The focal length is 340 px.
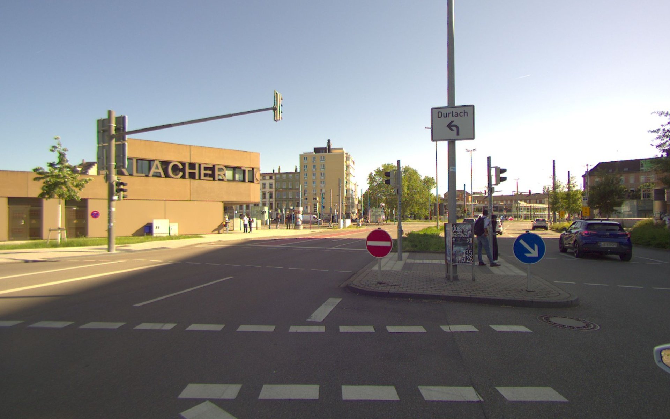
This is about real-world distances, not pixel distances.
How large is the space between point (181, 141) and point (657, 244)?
33654 mm

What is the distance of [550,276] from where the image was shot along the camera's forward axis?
8873 mm

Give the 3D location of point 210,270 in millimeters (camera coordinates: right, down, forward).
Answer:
(-3366, 1488, 9132)

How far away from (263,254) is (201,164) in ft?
66.8

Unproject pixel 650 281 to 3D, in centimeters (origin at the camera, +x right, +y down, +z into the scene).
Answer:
(762, 162, 836)

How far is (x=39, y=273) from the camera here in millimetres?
8273

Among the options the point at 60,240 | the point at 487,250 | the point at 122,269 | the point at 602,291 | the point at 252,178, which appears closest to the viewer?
the point at 602,291

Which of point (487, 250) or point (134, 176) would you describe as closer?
point (487, 250)

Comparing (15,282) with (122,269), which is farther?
(122,269)

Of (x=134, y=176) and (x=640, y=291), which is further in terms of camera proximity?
(x=134, y=176)

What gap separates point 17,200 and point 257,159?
17.8m

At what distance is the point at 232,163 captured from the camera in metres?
32.1

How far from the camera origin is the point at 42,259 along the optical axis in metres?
11.4

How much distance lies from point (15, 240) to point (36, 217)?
5067mm

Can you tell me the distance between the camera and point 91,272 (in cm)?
854

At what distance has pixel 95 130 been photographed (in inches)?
648

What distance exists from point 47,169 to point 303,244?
14.9 meters

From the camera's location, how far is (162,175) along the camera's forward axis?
28.6 m

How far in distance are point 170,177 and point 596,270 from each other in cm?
2898

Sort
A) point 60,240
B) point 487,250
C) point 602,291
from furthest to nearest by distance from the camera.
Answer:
point 60,240
point 487,250
point 602,291

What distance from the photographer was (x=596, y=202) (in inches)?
1114

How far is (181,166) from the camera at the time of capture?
29582 millimetres

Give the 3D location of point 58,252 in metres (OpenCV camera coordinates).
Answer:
(-11.09, 1.56, 13.62)
